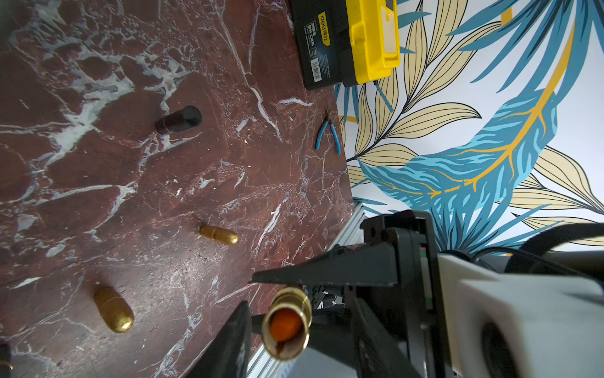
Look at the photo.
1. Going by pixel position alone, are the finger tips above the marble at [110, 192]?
No.
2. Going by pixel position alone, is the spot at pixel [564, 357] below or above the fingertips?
Below.
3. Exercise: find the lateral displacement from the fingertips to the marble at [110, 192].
20.7 centimetres left.
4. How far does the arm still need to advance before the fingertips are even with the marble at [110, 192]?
13.9 centimetres.
